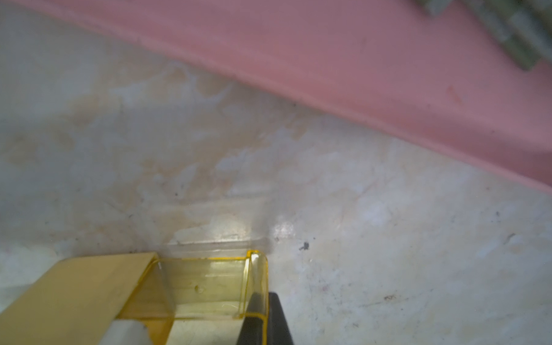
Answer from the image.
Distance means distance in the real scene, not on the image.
Report the point-to-point distance between the spot at pixel [471, 155] and the spot at pixel [503, 337]. No need to be exact. Use a full sentence. -> The vector from the spot at pixel [471, 155] to the spot at pixel [503, 337] has a length of 6 inches.
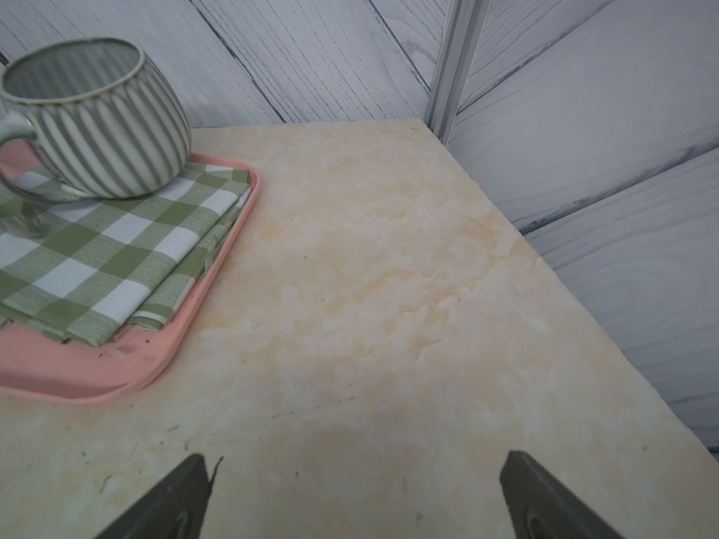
Report the point-to-point distance between the spot at pixel [85, 358] and the spot at pixel [245, 293]. No need to be exact. Use a full sentence. -> The vector from the spot at pixel [85, 358] to the spot at pixel [245, 293] has a length of 4 inches.
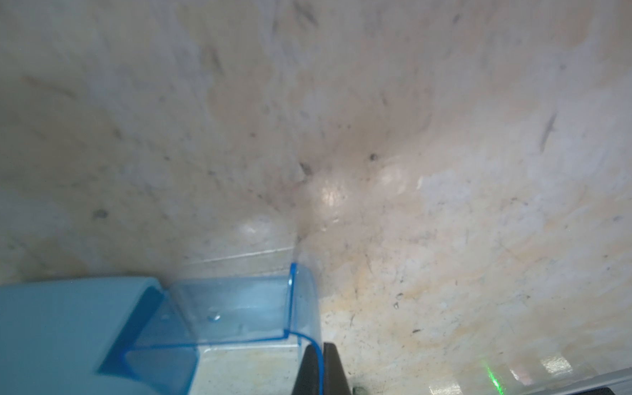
Report the point-to-point distance between the spot at pixel [472, 253] and the spot at pixel [241, 162]. No need to be exact. Use a full sentence. -> The vector from the spot at pixel [472, 253] to the spot at pixel [241, 162] has a length of 4 inches.
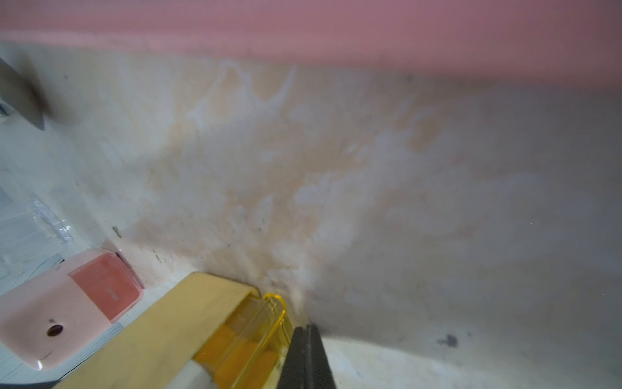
Report the point-to-point distance between the spot at pixel [353, 345] and the spot at pixel [127, 340]. No need to be exact. Use a full sentence. -> The vector from the spot at pixel [353, 345] to the spot at pixel [127, 340] has a length of 4 inches.
